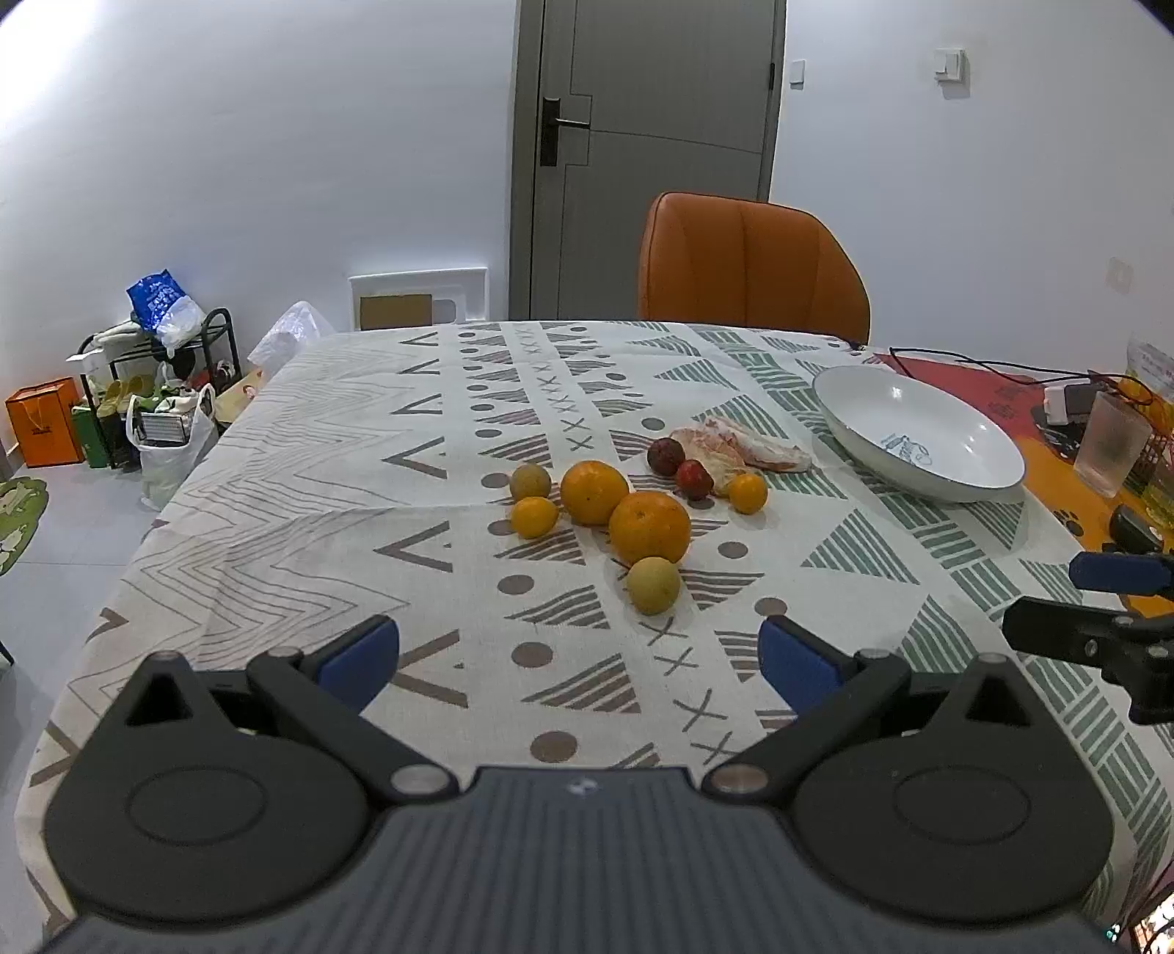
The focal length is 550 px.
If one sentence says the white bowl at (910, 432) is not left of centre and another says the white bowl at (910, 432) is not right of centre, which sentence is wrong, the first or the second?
The second

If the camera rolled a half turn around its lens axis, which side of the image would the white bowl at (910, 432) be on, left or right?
Left

